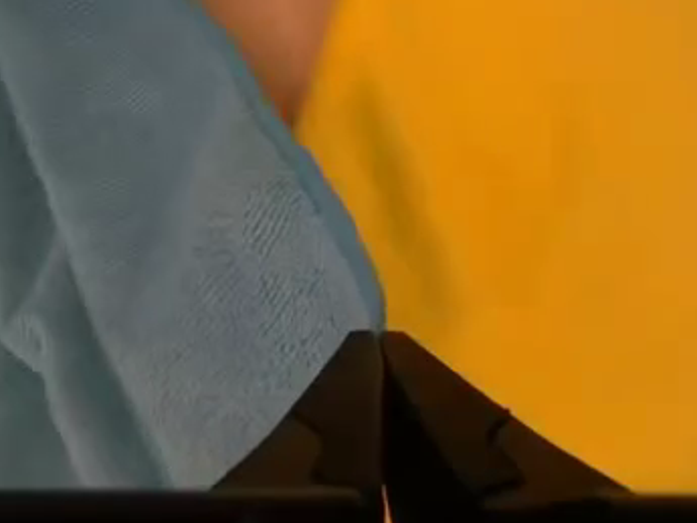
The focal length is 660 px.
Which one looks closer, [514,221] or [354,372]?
[354,372]

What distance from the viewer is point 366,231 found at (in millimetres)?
211

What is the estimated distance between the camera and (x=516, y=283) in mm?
212

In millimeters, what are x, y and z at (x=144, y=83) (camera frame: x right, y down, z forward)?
(-65, -57, 206)

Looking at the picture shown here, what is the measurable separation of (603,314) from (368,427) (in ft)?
0.534

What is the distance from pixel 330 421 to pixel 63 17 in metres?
0.191

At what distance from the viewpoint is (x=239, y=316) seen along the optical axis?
19.1cm

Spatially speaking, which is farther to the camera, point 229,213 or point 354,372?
point 229,213

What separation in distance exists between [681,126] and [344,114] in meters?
0.105

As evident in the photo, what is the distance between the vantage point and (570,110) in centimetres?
20.5

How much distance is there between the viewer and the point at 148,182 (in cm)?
20.3

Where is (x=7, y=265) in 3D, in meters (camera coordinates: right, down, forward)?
(-0.116, 0.001, 0.217)

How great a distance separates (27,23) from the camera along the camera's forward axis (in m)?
0.210

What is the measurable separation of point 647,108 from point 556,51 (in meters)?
0.033

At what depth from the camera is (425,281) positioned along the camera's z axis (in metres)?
0.212

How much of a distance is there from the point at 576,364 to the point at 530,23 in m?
0.110

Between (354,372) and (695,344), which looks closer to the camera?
(354,372)

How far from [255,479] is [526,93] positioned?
17.4cm

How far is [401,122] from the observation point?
20.8 cm

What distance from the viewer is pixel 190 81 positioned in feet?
0.663

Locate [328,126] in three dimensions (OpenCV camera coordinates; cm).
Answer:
(-0.7, -4.3, 20.9)
